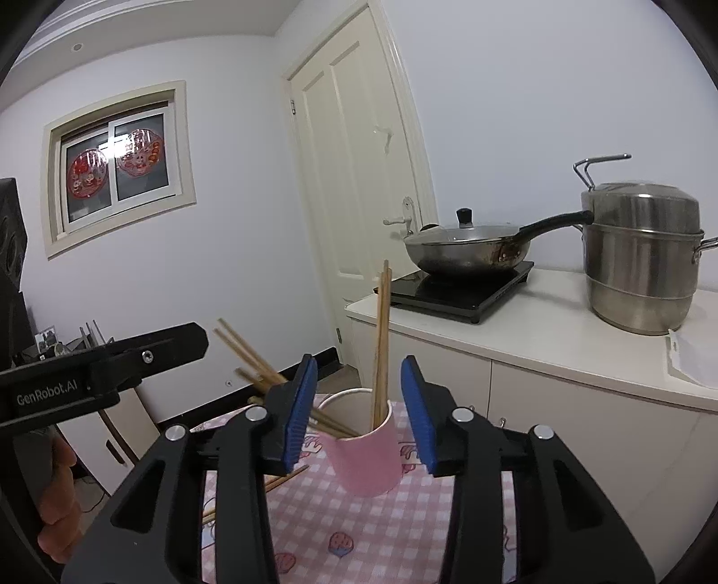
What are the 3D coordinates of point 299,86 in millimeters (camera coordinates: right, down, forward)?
(-356, -1274, 1338)

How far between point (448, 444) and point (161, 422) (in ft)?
6.28

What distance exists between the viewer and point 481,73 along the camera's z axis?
1.982 ft

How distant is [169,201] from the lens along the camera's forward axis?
1.24m

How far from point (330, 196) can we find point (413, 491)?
144.0 cm

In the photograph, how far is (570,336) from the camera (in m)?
0.35

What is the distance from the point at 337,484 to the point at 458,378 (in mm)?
283

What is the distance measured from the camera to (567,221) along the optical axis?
322mm

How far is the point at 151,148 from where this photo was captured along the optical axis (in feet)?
3.80

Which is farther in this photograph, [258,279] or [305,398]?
[258,279]

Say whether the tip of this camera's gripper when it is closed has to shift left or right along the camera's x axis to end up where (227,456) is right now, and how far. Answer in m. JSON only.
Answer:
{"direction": "left", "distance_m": 0.036}

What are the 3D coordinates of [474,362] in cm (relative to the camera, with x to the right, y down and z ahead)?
(19.3, 11.5, 42.2)

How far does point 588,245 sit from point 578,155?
0.35m

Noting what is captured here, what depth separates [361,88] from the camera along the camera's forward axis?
1011 mm

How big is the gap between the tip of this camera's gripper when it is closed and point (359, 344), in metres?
0.57

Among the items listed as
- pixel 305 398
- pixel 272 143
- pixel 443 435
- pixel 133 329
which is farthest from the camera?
pixel 272 143

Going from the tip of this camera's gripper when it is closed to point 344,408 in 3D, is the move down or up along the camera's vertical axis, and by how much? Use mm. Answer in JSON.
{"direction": "down", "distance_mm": 94}

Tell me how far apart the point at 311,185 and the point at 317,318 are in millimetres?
877

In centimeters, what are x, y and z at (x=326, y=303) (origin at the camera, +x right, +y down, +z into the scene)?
(-21.4, 7.2, 186.9)

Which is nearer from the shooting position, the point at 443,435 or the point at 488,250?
the point at 443,435

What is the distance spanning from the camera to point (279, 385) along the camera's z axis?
0.319 feet

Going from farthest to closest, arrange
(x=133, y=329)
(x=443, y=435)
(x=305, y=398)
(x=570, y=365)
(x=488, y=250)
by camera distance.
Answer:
(x=133, y=329) > (x=488, y=250) > (x=570, y=365) > (x=305, y=398) > (x=443, y=435)

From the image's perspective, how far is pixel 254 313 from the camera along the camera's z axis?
1.61m

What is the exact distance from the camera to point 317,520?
0.23 meters

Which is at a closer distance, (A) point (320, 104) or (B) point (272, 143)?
(A) point (320, 104)

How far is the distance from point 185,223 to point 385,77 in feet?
4.14

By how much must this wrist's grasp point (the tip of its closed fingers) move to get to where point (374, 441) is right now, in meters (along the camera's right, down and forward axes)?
(0.014, 0.100, 0.100)
